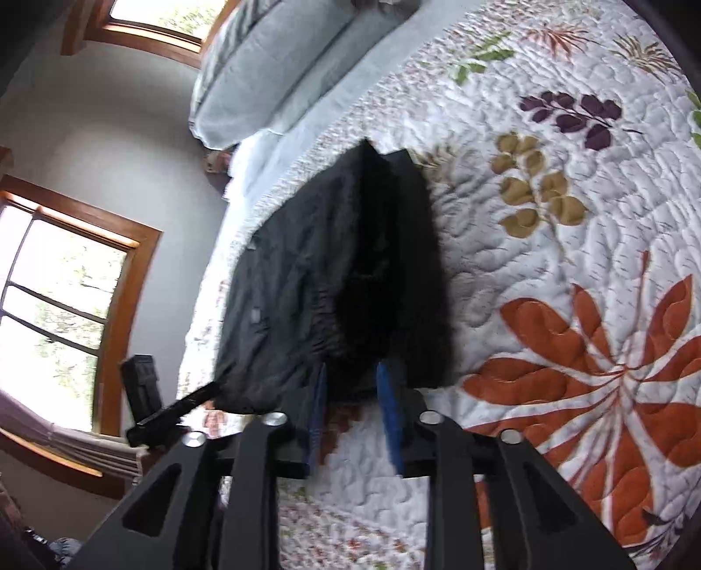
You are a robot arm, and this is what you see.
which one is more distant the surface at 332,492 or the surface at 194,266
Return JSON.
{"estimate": "surface at 194,266"}
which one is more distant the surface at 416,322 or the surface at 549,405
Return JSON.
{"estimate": "surface at 416,322"}
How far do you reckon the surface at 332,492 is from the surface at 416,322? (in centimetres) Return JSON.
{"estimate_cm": 18}
